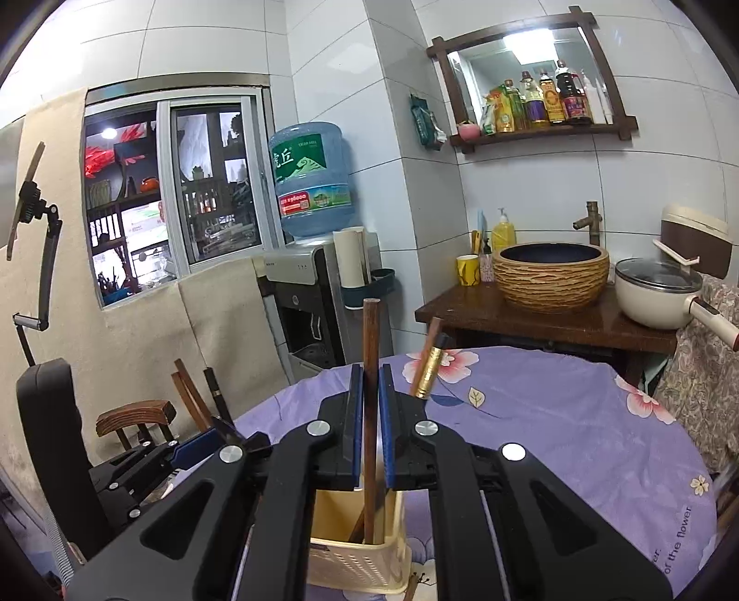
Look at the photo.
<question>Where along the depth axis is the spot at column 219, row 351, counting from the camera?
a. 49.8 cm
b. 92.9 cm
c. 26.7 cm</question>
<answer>b. 92.9 cm</answer>
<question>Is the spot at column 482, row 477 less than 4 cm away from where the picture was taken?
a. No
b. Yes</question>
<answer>a. No</answer>
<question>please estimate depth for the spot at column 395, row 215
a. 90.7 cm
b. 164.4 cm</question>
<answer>a. 90.7 cm</answer>
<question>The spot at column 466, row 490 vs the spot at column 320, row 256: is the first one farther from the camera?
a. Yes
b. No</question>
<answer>b. No</answer>
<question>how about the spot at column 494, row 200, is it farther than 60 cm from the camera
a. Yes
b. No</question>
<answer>a. Yes</answer>
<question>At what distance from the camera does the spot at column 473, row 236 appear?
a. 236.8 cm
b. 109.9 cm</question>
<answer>b. 109.9 cm</answer>
